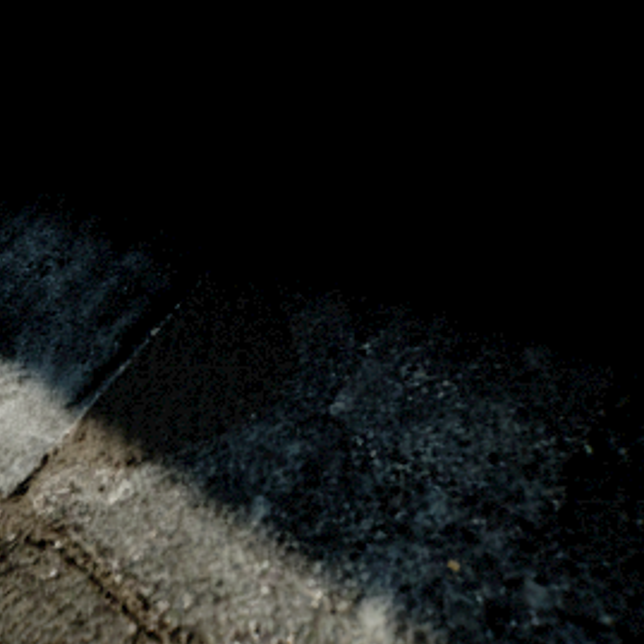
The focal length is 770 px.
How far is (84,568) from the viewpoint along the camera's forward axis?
1996mm

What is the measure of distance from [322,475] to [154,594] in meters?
0.51

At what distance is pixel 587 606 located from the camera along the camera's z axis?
166cm

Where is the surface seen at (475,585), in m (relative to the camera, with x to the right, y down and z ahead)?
(0.31, 0.55, 1.74)

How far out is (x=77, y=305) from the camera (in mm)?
2685

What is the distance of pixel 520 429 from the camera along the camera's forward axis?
194 cm

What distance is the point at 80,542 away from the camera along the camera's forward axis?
2.05m

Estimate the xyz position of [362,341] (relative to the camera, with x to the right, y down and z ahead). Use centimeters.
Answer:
(10, 5, 223)

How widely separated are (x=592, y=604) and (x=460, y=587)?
0.25 metres

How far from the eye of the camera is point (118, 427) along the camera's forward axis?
7.45 ft

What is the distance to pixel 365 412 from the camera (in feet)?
6.83

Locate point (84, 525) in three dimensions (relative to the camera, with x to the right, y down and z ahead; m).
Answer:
(-0.66, 0.56, 2.08)

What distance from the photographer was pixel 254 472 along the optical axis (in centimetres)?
205

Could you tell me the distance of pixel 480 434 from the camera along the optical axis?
1.96 m
